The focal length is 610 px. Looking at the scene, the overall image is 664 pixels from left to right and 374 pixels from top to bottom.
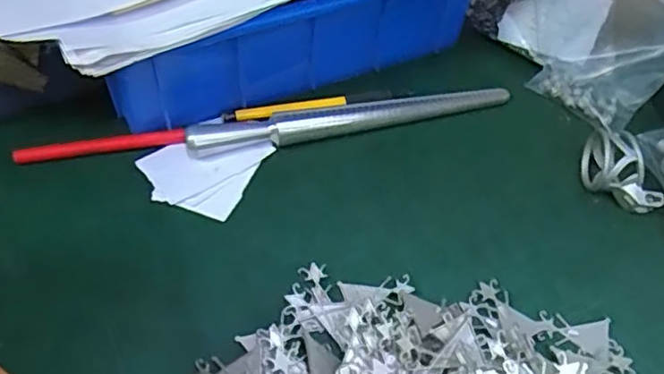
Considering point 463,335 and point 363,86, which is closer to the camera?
point 463,335

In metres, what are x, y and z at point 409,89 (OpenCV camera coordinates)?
(0.058, -0.074, 0.457)

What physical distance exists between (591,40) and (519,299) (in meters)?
0.226

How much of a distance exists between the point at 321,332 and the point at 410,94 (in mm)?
198

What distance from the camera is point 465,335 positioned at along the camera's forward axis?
312 mm

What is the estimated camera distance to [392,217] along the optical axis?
39.6 cm

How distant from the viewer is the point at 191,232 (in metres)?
0.387

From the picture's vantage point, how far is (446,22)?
0.466 m

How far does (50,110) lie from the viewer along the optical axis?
1.404ft

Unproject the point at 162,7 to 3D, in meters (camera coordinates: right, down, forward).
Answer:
(-0.103, -0.109, 0.371)

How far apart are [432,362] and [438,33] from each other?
0.266 m

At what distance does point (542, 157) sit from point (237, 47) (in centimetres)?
22.5

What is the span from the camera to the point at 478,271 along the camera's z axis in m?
0.370

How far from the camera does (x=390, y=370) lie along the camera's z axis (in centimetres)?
30.3

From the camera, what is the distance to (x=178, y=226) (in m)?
0.388

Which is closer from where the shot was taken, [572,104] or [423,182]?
[423,182]

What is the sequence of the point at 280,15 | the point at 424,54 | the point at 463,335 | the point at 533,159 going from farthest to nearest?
the point at 424,54 → the point at 533,159 → the point at 280,15 → the point at 463,335

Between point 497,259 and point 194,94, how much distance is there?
0.233 m

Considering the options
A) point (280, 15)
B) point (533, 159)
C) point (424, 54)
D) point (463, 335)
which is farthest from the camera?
point (424, 54)

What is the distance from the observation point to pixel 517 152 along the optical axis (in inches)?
17.08

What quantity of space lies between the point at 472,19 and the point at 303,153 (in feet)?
0.661

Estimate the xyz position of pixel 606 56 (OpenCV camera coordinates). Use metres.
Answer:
(0.213, -0.101, 0.474)
